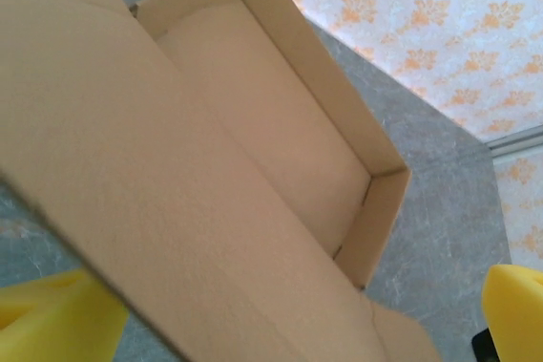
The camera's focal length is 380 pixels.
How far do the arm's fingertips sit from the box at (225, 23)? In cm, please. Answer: 32 centimetres
